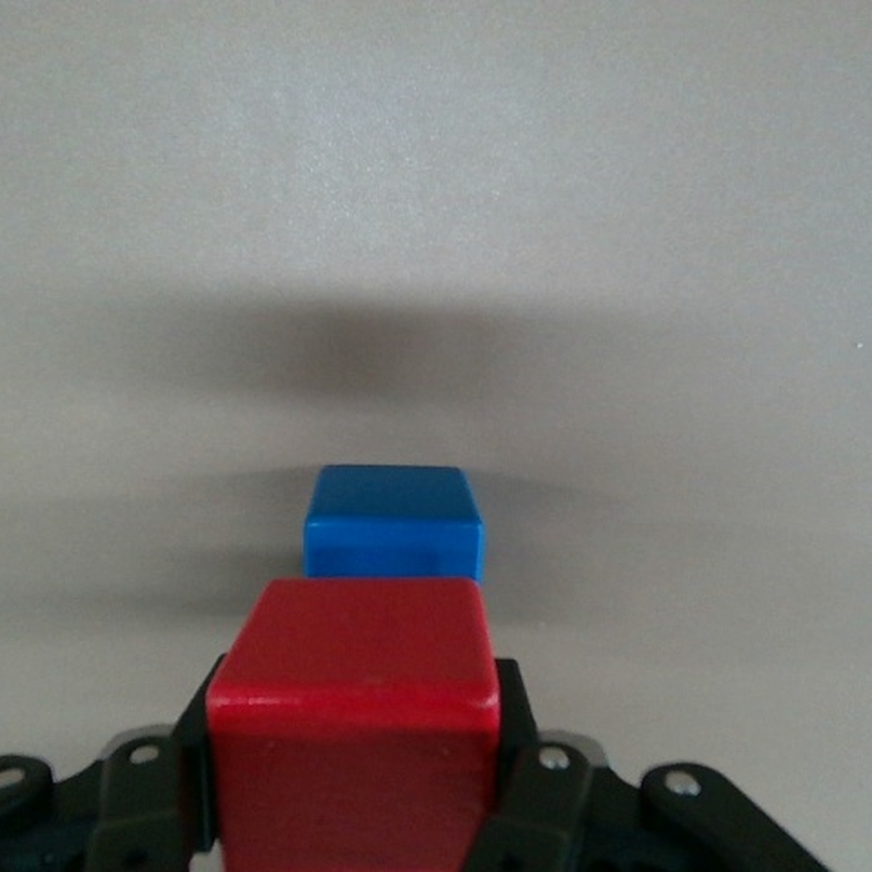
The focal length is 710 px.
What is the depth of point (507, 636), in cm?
25.5
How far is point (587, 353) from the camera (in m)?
0.23
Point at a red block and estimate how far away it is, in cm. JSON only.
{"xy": [355, 689], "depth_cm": 11.7}
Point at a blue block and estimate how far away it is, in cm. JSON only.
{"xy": [380, 522], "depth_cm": 19.1}
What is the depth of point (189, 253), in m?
0.21
